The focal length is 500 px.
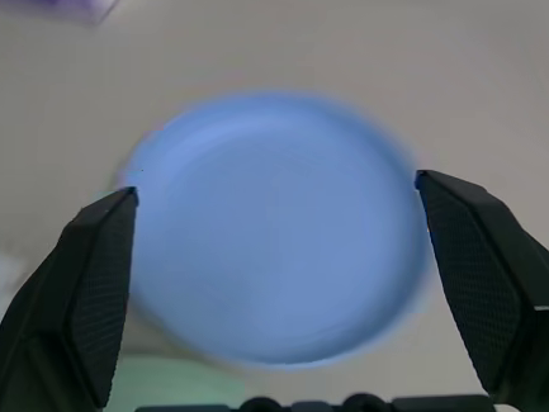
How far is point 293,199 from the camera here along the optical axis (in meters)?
0.35

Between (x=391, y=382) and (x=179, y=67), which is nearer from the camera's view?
(x=391, y=382)

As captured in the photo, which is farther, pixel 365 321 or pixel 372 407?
pixel 365 321

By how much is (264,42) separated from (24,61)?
20.7 cm

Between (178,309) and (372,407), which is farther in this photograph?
(178,309)

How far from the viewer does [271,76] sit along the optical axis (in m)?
0.41

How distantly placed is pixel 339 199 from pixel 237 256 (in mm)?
84

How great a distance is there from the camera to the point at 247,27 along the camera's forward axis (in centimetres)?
44.7

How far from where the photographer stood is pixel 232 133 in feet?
1.23

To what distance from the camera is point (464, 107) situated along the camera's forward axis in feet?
1.34

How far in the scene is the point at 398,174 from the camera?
1.157 ft

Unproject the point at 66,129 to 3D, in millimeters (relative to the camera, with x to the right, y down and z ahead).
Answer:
(-155, -57, 358)

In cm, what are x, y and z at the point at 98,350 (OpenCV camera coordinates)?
(-3.3, 2.7, 9.4)

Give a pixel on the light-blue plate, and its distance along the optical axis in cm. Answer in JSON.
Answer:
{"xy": [277, 233], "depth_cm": 34.0}

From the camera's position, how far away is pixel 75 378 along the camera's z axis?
88 millimetres

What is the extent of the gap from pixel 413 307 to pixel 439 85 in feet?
0.68

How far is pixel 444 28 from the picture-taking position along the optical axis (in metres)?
0.47

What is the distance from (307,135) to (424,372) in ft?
0.60
